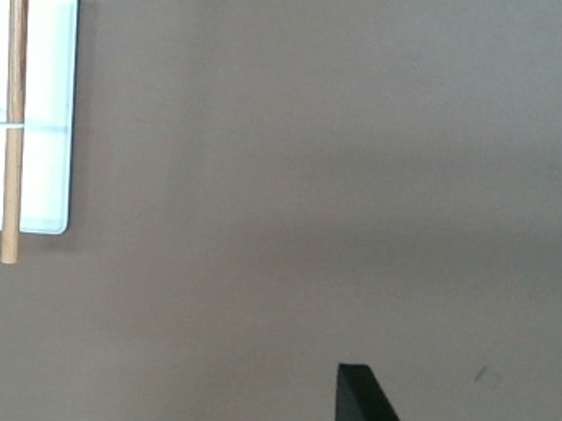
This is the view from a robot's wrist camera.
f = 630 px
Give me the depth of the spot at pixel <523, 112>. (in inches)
26.2 inches from the camera.
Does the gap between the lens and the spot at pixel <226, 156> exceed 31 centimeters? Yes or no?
Yes.
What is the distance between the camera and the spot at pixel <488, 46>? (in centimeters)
Looks like 64.6 centimeters.
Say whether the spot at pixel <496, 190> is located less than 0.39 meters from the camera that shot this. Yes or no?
No.
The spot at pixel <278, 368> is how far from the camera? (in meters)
Roughly 0.688 meters.
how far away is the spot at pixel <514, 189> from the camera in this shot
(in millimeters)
That's 682 millimeters.
